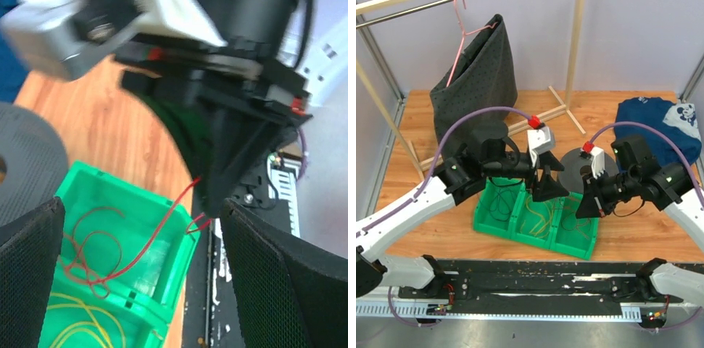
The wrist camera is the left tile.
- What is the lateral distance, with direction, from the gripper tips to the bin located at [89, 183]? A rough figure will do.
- Left: 7 centimeters.
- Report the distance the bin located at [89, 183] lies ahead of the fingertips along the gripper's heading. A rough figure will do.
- 17 centimeters.
